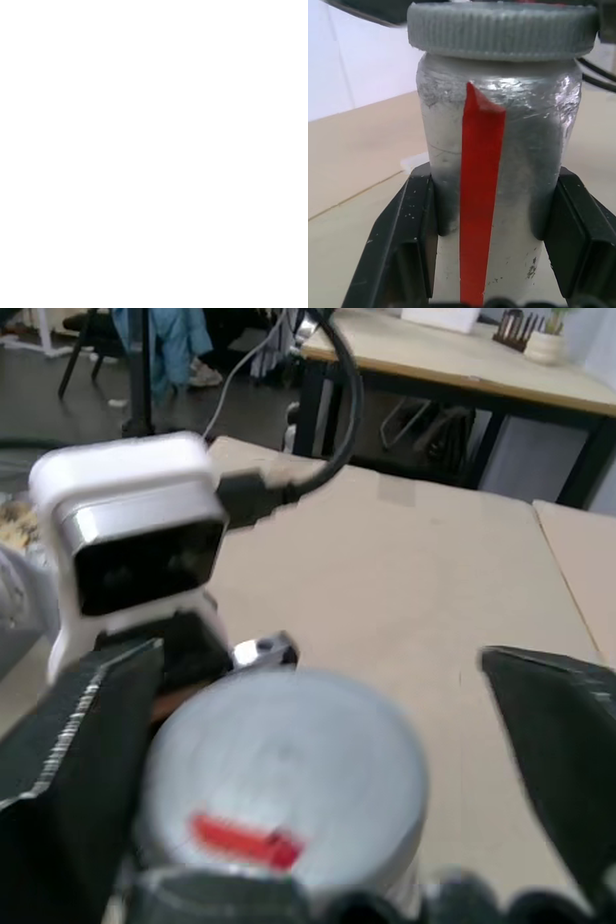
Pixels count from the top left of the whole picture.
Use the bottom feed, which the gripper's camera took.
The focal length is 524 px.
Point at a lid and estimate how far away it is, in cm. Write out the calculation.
Position in the image: (285, 769)
Opposite edges: (148, 753), (426, 808)
Apparent size = √((426 − 148)² + (808 − 753)²) = 283 px
Actual size ≈ 4.6 cm
Depth = focal length × actual size ÷ apparent size = 524 × 4.6 ÷ 283 = 8.5 cm
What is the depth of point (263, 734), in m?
0.086
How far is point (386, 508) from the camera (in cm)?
56.4
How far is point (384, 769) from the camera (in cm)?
8.3
